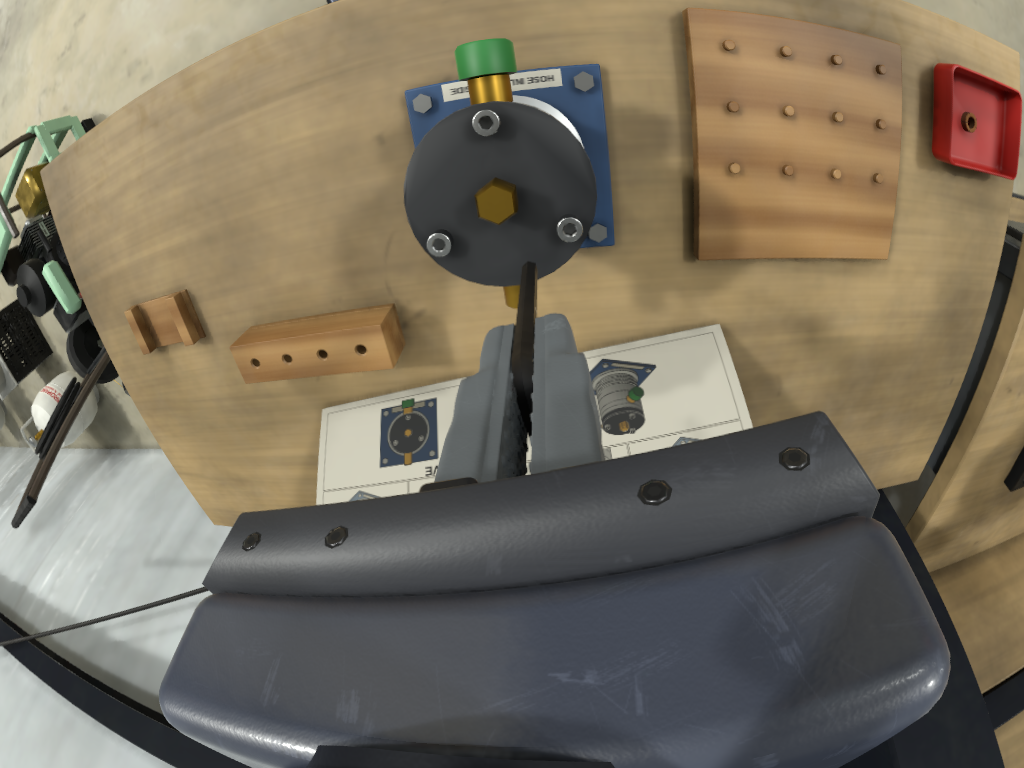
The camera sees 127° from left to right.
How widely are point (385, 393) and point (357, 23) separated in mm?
355

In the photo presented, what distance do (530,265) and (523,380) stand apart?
0.282ft

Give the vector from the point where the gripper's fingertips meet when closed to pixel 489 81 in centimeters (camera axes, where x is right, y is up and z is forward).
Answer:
(-1.9, 14.9, 5.5)

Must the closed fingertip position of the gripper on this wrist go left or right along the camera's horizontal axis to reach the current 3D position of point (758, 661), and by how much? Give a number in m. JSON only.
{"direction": "right", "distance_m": 0.017}

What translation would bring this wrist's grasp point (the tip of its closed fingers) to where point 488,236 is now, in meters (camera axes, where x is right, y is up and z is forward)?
(-0.019, 0.064, 0.078)

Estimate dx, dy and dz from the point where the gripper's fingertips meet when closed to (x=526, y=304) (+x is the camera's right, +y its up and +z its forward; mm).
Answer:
(-2, 14, 2)

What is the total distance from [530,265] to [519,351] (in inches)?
2.99

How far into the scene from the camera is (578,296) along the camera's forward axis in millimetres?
400

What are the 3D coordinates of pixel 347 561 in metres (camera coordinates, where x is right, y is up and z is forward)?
(-0.025, -0.027, 0.064)

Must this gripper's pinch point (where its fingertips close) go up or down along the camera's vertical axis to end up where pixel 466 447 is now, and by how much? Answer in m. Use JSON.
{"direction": "down", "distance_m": 0.027}

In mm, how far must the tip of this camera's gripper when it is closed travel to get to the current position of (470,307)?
266

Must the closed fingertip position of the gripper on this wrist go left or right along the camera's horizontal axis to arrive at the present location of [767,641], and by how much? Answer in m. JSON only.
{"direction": "right", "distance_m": 0.019}

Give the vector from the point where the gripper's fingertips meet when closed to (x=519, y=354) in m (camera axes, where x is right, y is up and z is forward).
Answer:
(-0.005, -0.005, -0.027)

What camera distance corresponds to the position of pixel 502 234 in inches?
9.16

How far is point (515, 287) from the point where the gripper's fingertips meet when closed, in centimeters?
13.4

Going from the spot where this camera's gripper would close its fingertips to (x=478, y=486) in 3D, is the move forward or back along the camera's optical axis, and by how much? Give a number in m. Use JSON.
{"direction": "back", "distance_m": 0.084}

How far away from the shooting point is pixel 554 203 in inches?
8.73

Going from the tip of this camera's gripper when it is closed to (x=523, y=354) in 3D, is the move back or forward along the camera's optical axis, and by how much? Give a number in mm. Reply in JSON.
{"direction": "back", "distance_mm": 27}

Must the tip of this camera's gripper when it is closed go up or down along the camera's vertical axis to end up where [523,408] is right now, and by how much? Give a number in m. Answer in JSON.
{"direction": "down", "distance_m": 0.020}

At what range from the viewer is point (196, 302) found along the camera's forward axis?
419mm
